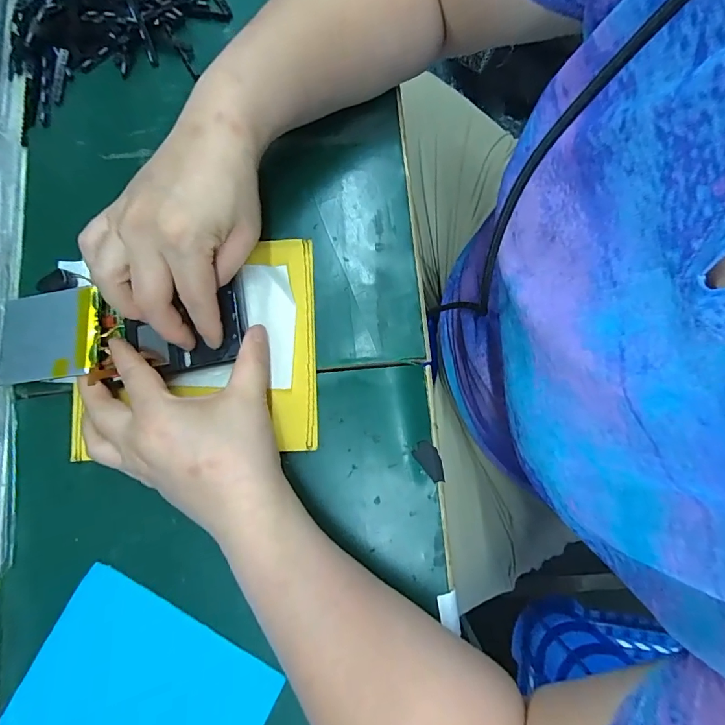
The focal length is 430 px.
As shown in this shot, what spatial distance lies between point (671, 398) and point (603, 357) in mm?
33

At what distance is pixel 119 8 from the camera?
1.095 feet

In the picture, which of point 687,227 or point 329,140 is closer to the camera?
point 687,227

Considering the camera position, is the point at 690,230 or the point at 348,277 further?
the point at 348,277

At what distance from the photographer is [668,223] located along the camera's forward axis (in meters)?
0.190

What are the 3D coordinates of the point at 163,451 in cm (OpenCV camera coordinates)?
(-11.1, 4.9, 23.9)

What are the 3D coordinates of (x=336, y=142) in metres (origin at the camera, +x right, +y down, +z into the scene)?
(-0.020, -0.174, 0.338)

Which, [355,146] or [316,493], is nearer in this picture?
[316,493]

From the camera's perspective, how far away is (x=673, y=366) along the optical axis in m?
0.188

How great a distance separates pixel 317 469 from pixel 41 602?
7.90 inches

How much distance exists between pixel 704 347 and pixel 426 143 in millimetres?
462

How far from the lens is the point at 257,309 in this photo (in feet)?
1.059

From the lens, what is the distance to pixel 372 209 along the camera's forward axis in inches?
12.81

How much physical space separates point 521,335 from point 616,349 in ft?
0.237

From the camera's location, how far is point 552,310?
0.786 ft

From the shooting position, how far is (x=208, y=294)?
10.24 inches

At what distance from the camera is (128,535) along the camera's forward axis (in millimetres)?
293

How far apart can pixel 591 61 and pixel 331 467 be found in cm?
26.9

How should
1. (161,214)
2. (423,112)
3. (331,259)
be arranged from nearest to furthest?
(161,214)
(331,259)
(423,112)

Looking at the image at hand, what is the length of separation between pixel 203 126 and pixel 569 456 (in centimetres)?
27.7

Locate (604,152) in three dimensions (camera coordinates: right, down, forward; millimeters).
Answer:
(114, -99, 206)

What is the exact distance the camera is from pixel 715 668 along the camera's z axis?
6.58 inches

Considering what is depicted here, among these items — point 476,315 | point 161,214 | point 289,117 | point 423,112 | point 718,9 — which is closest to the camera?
point 718,9
